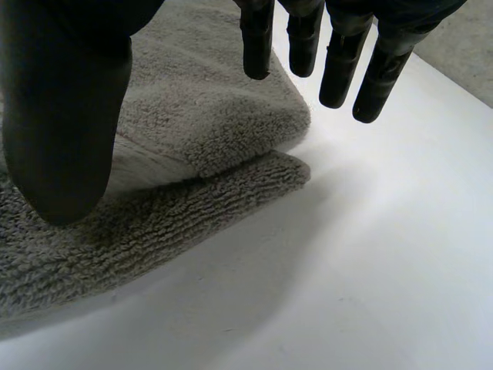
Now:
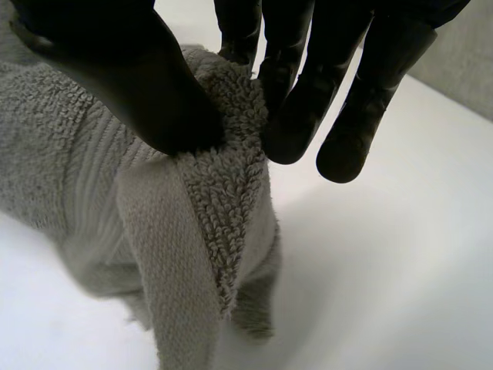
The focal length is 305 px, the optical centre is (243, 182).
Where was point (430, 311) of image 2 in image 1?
[431, 239]
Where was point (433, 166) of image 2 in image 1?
[417, 109]
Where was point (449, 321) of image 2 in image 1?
[451, 251]
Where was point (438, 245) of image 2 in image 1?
[431, 177]
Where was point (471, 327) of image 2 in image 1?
[472, 258]
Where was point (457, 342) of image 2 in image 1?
[462, 272]
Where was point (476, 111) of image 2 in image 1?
[449, 75]
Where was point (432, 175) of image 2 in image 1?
[417, 116]
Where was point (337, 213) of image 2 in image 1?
[324, 129]
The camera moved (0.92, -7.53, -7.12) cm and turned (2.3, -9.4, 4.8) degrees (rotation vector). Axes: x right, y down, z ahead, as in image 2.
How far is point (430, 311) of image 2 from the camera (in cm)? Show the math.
Match in image 1: (431, 239)
Lens distortion: small
With the camera's turn undone = (431, 239) rotated by (-2.3, 9.4, -4.8) degrees = (516, 240)
Shift in x = 516 - 430 = 86 px
Pixels from centre = 516 - 243 = 273 px
Depth = (focal length × move right - pixels from centre × move ahead) / shift = (305 × 0.92 - 273 × (-7.12)) / 86 = (280.6 - (-1943.76)) / 86 = 2224.36 / 86 = 25.9 cm
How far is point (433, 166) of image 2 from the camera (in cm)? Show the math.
Match in image 1: (417, 109)
Lens distortion: small
With the camera's turn undone = (417, 109) rotated by (-2.3, 9.4, -4.8) degrees = (481, 96)
Shift in y = 96 - 166 = -70 px
Pixels from centre = 96 - 182 = -86 px
Depth = (focal length × move down - pixels from centre × move ahead) / shift = (305 × (-7.53) - (-86) × (-7.12)) / (-70) = (-2296.65 - 612.32) / (-70) = -2908.97 / (-70) = 41.6 cm
